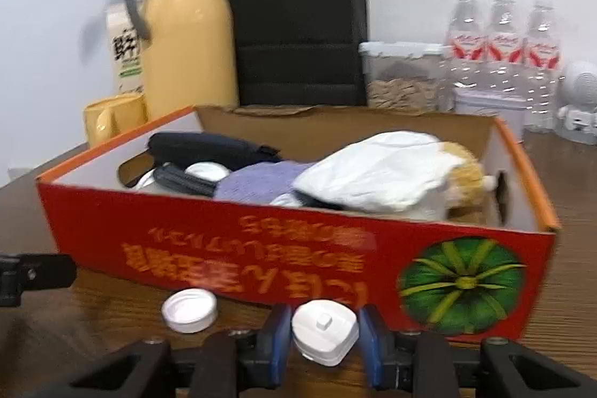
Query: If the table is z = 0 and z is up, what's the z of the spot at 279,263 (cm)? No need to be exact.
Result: 4
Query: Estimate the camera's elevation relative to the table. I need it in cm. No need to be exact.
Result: 15
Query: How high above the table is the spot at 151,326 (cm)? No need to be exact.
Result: 0
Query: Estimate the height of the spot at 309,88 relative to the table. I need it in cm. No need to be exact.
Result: 6
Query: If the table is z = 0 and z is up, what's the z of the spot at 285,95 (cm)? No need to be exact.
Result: 5
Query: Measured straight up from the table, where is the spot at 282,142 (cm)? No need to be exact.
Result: 3
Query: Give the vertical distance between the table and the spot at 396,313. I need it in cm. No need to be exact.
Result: 2
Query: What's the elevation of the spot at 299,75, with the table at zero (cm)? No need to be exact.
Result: 8
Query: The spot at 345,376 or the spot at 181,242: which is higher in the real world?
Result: spot at 181,242
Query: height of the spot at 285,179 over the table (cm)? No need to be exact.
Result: 5
